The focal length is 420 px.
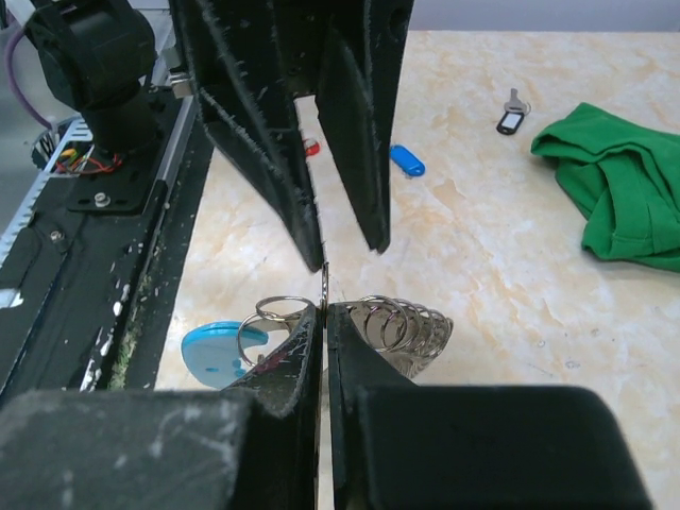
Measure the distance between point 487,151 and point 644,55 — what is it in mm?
325

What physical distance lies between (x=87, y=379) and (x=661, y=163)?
1.605 ft

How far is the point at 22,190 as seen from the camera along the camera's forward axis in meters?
0.405

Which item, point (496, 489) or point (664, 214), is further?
point (664, 214)

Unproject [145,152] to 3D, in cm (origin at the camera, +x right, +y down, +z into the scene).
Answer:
(-20.2, -11.0, 42.9)

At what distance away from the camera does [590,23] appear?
25.13 inches

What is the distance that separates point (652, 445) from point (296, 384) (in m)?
0.313

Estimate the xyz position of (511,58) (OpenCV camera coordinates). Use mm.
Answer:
(232, -270, 558)

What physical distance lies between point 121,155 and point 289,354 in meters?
0.405

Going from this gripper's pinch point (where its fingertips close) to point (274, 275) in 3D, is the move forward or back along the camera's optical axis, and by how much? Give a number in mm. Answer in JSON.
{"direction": "forward", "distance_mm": 207}

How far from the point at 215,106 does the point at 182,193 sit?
0.977ft

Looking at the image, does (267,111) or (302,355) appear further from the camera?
(267,111)

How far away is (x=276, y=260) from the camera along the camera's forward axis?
36.5 cm

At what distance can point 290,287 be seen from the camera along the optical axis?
349 millimetres

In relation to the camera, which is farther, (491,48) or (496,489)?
(491,48)

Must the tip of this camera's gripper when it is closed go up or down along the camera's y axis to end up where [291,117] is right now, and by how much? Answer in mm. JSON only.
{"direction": "up", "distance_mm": 64}

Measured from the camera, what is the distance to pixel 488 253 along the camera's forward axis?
0.370 m

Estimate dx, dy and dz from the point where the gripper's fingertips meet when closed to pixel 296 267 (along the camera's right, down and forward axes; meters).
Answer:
(-0.033, -0.013, 0.211)

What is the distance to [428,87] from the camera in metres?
0.516

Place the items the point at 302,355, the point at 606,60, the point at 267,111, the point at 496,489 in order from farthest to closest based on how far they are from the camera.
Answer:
the point at 606,60 > the point at 267,111 > the point at 302,355 > the point at 496,489

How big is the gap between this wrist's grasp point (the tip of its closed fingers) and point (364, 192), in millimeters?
47

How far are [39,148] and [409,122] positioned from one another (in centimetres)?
40.4

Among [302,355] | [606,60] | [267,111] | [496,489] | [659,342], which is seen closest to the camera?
[496,489]

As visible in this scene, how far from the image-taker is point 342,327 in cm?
11.7

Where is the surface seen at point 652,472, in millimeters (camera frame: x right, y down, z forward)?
(204, 139, 269)

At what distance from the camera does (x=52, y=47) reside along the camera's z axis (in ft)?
1.051

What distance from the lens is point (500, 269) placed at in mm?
360
